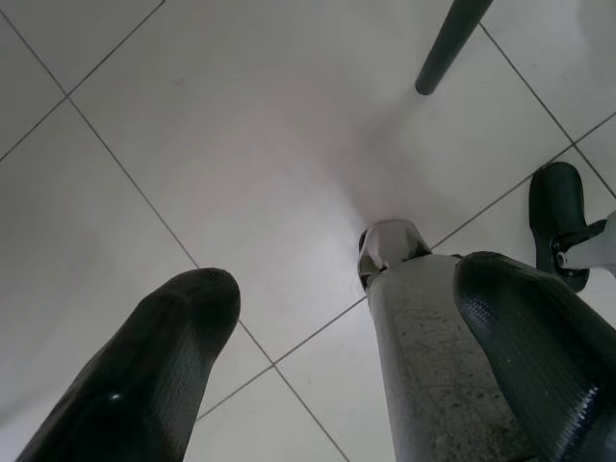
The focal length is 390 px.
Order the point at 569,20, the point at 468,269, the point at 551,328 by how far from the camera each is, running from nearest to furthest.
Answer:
the point at 551,328
the point at 468,269
the point at 569,20

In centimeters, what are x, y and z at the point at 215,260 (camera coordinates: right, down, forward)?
(-15.4, 4.7, 61.9)

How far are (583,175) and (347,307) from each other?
0.39 m

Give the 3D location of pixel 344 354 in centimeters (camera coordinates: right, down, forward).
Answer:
(4.9, 19.5, 61.9)

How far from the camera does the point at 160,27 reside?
0.60m

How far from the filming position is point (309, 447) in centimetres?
64.4

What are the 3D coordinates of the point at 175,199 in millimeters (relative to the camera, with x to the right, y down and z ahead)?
(-214, -49, 613)

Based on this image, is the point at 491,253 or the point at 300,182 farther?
the point at 300,182

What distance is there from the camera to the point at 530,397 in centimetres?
7.2

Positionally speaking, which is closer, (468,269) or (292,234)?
(468,269)

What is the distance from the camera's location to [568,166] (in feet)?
1.81

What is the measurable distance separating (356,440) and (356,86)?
21.85 inches

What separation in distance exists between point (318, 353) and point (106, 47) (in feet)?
1.93

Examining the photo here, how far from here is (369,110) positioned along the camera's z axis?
0.57 meters

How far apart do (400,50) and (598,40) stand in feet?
0.88

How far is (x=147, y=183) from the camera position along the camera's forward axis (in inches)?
24.29

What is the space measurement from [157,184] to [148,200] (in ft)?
0.10

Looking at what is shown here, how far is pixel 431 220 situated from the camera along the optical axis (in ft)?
1.92

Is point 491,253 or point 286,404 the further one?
point 286,404

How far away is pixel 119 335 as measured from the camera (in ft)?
0.22

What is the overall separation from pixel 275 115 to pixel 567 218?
1.445 feet

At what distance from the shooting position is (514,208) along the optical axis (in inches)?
22.56

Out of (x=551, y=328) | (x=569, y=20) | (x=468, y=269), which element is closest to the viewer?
(x=551, y=328)
